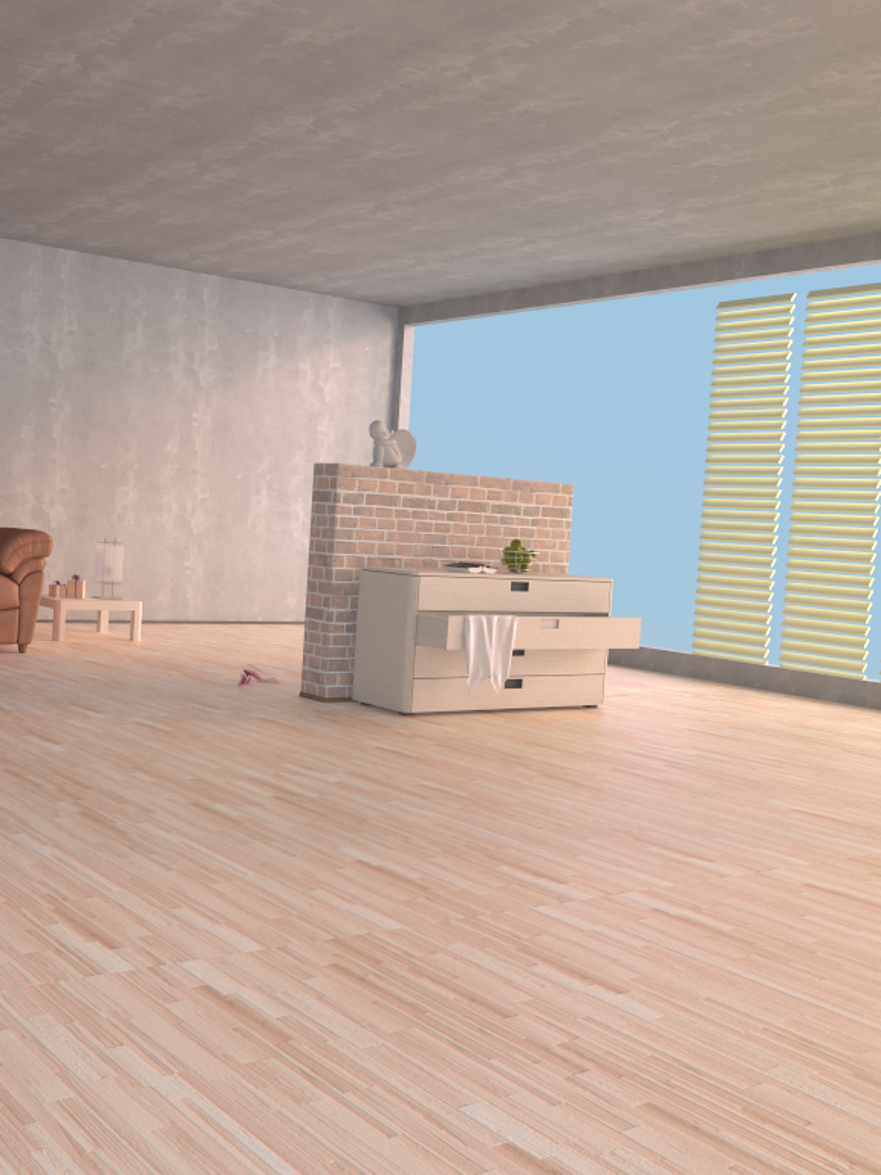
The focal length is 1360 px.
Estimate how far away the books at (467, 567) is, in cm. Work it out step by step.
Opposite edges: (445, 565), (497, 570)
True span ~ 23.4 cm
Span in the image = sqrt((497 - 445)**2 + (570 - 565)**2) = 52 px
Depth = focal length * true span / span in the image = 1360 * 23.4 / 52 = 612.0 cm
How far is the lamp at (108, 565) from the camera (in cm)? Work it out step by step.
Opposite edges: (108, 541), (108, 585)
True span ~ 26.8 cm
Span in the image = 585 - 541 = 44 px
Depth = focal length * true span / span in the image = 1360 * 26.8 / 44 = 828.4 cm
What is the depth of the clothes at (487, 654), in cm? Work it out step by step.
Opposite edges: (498, 615), (498, 693)
True span ~ 32.8 cm
Span in the image = 693 - 615 = 78 px
Depth = focal length * true span / span in the image = 1360 * 32.8 / 78 = 571.9 cm
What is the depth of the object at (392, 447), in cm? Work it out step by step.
Opposite edges: (379, 420), (379, 467)
True span ~ 21.6 cm
Span in the image = 467 - 420 = 47 px
Depth = focal length * true span / span in the image = 1360 * 21.6 / 47 = 625.0 cm
